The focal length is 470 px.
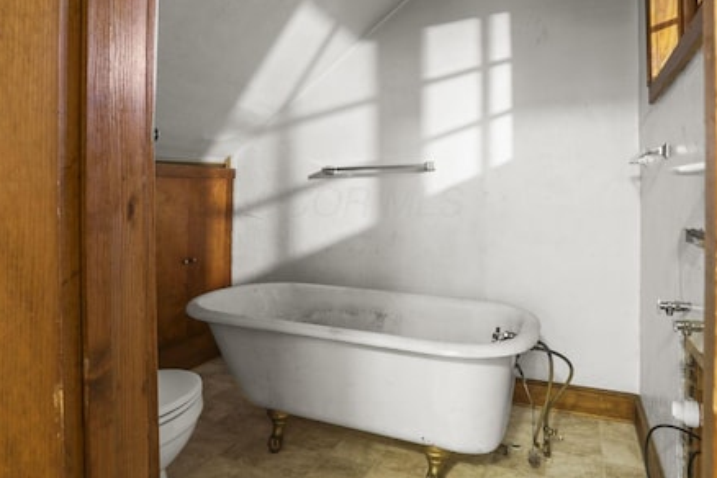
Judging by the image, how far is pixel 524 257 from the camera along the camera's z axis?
241 cm

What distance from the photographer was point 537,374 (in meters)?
2.41

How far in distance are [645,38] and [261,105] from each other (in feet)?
6.39

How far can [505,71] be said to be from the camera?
2381mm

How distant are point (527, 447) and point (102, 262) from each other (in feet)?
6.55

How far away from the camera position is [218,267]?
3.02 meters

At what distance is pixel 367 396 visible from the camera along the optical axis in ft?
5.99

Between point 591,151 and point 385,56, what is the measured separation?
1216 millimetres

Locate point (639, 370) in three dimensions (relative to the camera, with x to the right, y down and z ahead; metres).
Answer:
(1.30, 0.60, 2.23)

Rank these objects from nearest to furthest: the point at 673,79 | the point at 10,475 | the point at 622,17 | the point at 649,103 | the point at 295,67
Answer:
the point at 10,475, the point at 673,79, the point at 649,103, the point at 622,17, the point at 295,67

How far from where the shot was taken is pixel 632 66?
214 cm

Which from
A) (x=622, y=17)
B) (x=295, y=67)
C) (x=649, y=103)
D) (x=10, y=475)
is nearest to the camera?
(x=10, y=475)

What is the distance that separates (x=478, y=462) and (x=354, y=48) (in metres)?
2.19

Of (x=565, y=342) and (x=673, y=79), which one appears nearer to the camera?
(x=673, y=79)

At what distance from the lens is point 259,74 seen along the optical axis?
2.44 metres

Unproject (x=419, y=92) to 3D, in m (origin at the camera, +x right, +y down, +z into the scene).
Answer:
(0.34, -0.83, 2.57)

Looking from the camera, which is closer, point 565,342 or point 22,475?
point 22,475

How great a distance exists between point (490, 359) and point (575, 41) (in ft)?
5.35

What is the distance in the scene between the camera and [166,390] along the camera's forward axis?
158cm

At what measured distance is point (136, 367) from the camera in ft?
1.96

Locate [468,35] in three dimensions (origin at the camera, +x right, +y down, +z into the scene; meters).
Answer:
(0.59, -1.10, 2.44)

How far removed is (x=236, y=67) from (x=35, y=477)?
215 cm

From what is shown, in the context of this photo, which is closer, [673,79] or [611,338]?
[673,79]
